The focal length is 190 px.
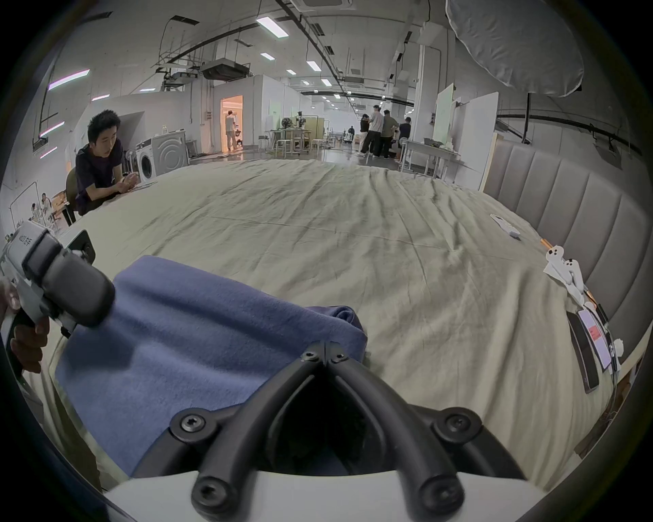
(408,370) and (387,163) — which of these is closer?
(408,370)

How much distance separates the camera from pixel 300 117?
5579 mm

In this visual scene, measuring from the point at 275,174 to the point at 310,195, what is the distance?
263mm

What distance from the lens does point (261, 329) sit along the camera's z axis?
0.13 m

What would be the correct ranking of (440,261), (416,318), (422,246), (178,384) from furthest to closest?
(422,246), (440,261), (416,318), (178,384)

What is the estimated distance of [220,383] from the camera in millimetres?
102

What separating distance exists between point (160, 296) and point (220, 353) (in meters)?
0.08

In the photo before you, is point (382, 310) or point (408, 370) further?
point (382, 310)

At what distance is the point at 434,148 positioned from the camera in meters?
2.54

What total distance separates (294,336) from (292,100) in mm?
8101

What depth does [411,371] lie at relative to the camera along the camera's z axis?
0.12m

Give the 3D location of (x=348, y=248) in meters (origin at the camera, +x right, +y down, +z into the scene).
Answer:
(0.029, -0.016, 0.254)

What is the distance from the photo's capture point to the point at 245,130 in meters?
5.61

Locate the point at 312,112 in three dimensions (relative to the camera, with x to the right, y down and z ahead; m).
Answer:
(-0.540, -5.462, 5.722)

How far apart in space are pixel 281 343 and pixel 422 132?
245.60 inches

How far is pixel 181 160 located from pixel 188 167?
5.562ft

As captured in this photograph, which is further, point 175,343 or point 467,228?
point 467,228

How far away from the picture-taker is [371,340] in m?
0.15

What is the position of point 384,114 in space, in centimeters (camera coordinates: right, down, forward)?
(184.4, -467.6, 478.8)

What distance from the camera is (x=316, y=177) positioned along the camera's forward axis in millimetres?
571

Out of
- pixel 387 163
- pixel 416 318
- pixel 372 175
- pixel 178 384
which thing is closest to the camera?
pixel 178 384

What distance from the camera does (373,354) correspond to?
0.450 ft

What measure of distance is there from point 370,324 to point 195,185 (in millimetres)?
657
